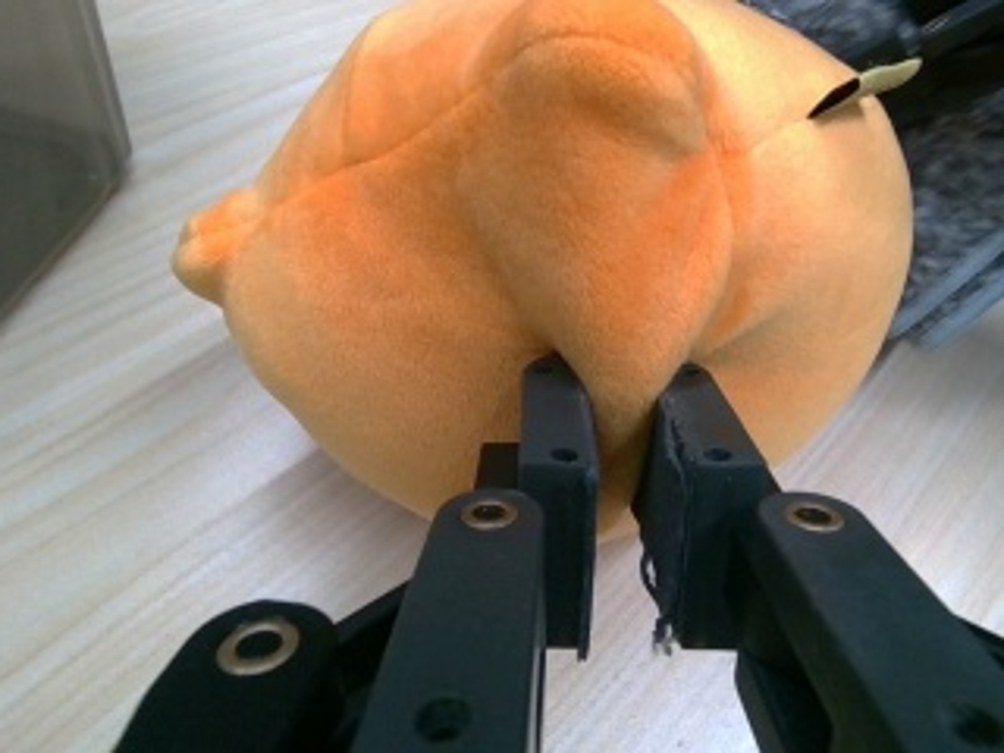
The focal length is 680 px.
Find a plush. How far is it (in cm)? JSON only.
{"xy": [563, 236], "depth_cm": 8.9}
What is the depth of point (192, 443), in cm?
17.1
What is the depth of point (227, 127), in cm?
24.0
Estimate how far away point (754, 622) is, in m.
0.072
